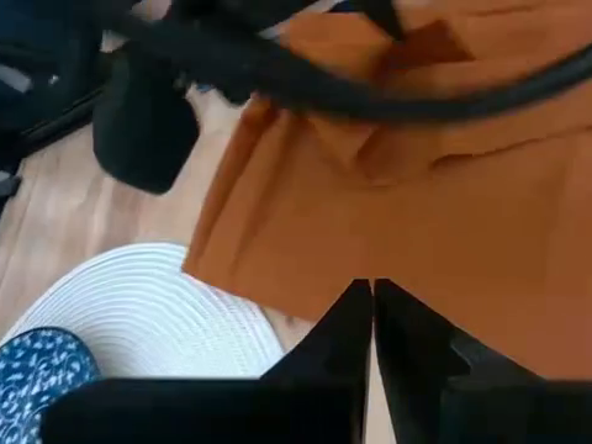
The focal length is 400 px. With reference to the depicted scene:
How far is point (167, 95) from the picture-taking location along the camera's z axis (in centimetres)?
14.6

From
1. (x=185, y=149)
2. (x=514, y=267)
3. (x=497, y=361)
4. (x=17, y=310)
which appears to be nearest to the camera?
(x=497, y=361)

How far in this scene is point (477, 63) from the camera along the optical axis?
0.702ft

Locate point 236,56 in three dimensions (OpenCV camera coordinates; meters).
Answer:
(-0.020, -0.057, 0.138)

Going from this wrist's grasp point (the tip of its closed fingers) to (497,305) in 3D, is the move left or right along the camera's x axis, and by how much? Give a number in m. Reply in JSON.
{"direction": "right", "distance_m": 0.071}

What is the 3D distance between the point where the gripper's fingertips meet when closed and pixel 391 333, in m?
0.03

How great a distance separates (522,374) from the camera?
54 mm

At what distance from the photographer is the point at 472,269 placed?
18.5 centimetres

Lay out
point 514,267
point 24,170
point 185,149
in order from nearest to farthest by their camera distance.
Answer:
point 185,149, point 514,267, point 24,170

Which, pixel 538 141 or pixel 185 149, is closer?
pixel 185 149

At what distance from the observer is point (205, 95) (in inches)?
14.82

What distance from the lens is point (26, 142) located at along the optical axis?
0.52 meters

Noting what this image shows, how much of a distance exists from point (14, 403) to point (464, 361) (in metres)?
0.38

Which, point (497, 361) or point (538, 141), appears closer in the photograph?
point (497, 361)

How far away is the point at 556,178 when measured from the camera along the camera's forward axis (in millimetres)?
179

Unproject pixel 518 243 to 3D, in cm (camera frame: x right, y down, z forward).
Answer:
(10.5, 1.0, 17.8)

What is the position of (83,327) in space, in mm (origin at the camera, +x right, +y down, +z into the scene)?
(-165, 82, 325)

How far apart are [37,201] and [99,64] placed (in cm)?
17.0

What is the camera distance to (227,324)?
0.827 feet

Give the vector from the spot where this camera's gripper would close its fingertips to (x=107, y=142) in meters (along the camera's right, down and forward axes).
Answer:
(-0.084, -0.046, 0.034)

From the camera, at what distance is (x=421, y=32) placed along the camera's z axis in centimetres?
21.7

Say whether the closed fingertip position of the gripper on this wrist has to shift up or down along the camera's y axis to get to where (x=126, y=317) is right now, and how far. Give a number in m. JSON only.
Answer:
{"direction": "down", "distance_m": 0.051}

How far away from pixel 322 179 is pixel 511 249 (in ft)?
0.39

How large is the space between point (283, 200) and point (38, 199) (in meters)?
0.35

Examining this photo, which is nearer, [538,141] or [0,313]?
[538,141]

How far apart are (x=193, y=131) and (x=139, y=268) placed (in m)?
0.20

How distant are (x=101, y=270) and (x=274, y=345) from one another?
0.19 meters
